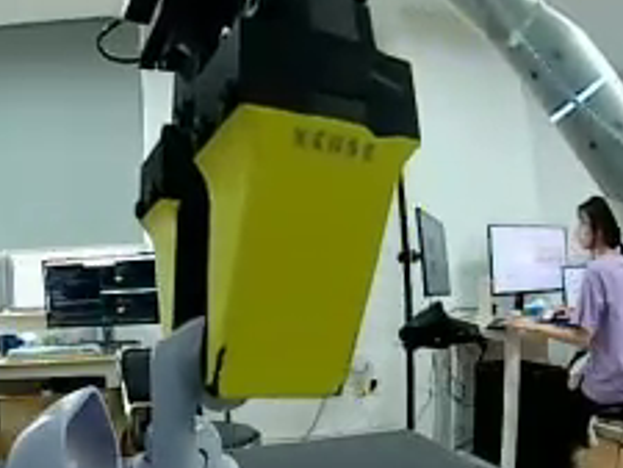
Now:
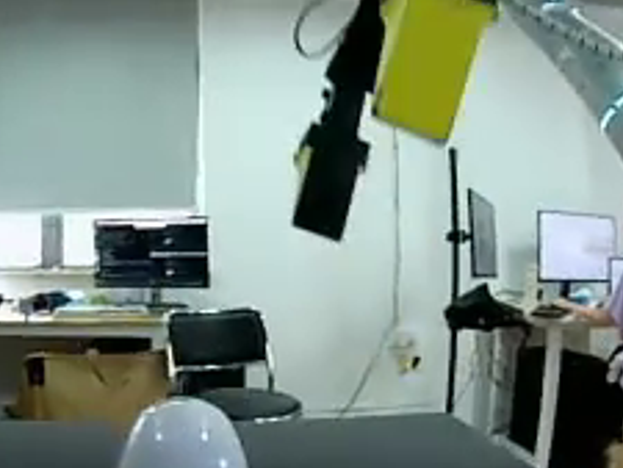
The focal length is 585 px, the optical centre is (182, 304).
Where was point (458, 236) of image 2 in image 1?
[409, 257]
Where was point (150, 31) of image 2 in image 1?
[94, 68]
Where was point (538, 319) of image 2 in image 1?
[494, 333]
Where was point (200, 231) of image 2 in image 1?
[149, 266]
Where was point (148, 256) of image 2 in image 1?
[99, 294]
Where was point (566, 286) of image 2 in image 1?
[520, 298]
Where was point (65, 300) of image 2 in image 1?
[17, 342]
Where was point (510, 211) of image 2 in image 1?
[460, 228]
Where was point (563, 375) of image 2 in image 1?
[523, 385]
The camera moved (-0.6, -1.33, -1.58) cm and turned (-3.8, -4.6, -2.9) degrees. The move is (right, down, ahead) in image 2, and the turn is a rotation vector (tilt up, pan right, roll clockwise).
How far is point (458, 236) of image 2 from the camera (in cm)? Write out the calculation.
In image 1: (409, 257)
Lens distortion: too large to triangulate
Depth ≈ 227.4 cm
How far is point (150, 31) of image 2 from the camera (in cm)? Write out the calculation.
In image 1: (94, 68)
Lens distortion: too large to triangulate
Depth ≈ 286.9 cm
